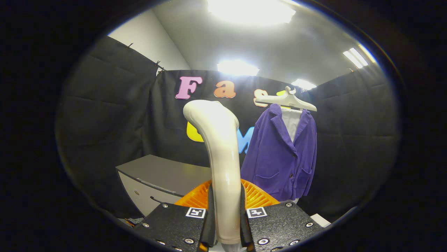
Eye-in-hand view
For this photo, is the grey ceiling @ (272,49) or point (293,189) closer to the camera? Answer in JSON.

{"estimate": "point (293,189)"}

For this photo, is point (265,59) or point (255,191) closer to the camera? Answer in JSON.

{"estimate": "point (255,191)"}

For this photo, is point (182,101) or point (236,68) closer to the camera? Answer in JSON.

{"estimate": "point (182,101)"}

For this photo, is point (236,60) or point (185,84) closer to the camera? Answer in JSON.

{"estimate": "point (185,84)"}

Distance between point (255,191) and the grey ceiling @ (272,49) please
Use meters. Answer in JSON.

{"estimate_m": 2.63}

Estimate the distance that separates point (236,68) and point (182,101). Use meters. Answer in JSON.

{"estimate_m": 2.52}

how far is it point (236,60) to point (293,189)
Use meters. Answer in JSON.

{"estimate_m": 3.02}

I need the actual distance from point (185,84) to point (265,59), not the on-screen one. Use meters. Answer in JSON.

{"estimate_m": 2.16}

